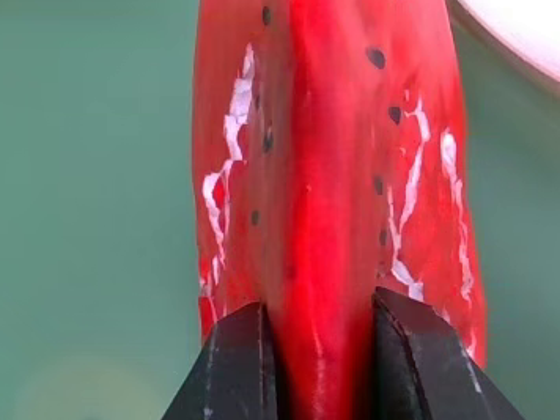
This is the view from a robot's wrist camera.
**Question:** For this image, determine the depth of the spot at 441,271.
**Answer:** 11 cm

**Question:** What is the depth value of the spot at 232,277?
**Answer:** 11 cm

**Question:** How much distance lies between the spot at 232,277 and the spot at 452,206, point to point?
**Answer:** 4 cm

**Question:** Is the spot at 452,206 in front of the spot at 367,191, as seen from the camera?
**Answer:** Nope

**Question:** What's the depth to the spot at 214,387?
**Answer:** 7 cm

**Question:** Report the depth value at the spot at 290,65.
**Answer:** 8 cm

